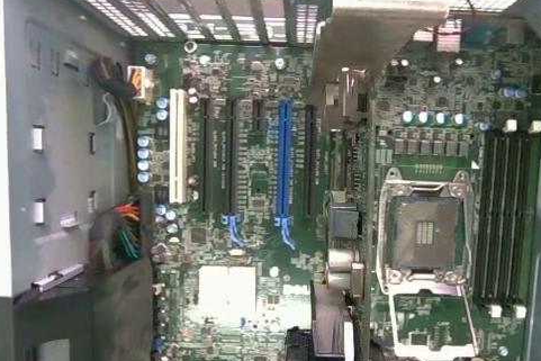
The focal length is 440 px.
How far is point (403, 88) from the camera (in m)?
0.348
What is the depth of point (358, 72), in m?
0.127
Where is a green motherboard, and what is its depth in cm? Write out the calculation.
Position in the image: (237, 253)
Edges: (156, 215), (532, 215)
Apparent size = 532 - 156 = 376 px
True size ≈ 30.2 cm
Depth = focal length * true size / apparent size = 440 * 30.2 / 376 = 35.3 cm
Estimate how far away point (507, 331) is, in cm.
37.0
